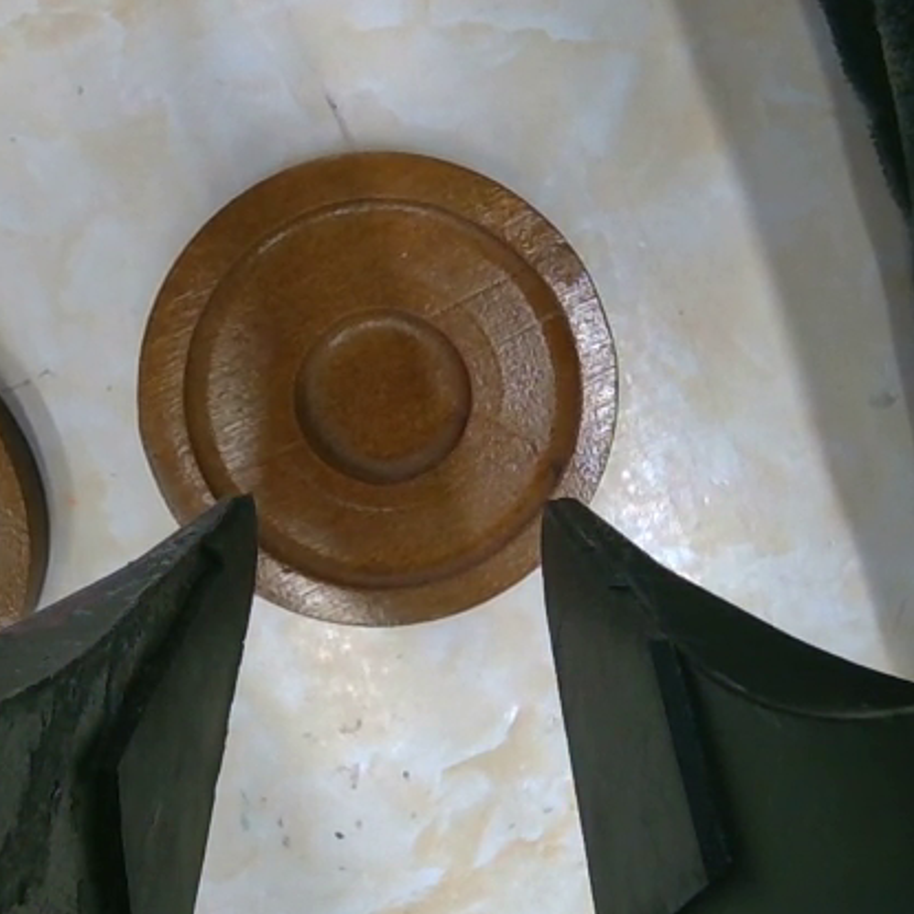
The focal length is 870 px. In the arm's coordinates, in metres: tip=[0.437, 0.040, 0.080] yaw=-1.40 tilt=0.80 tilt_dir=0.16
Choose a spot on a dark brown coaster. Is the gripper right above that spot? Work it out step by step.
Dark brown coaster: at (377, 390)
Going straight down, the gripper lands at: (399, 469)
Offset right in the image ≈ -0.006 m
Offset up in the image ≈ 0.019 m
Image right, in the arm's axes = (cos(yaw), sin(yaw)) = (cos(-1.40), sin(-1.40)) = (0.170, -0.985)
Image up, in the arm's axes = (-sin(yaw), cos(yaw)) = (0.985, 0.170)
Move = offset right × image right + offset up × image up = -0.006 × (0.170, -0.985) + 0.019 × (0.985, 0.170) = (0.018, 0.009) m
New position = tip + move = (0.437, 0.040) + (0.018, 0.009) = (0.455, 0.049) m
Length of the move = √(0.018² + 0.009²) = 0.02012 m
Lined up (within 0.02 m)? 0.02012 ≥ 0.02, so no
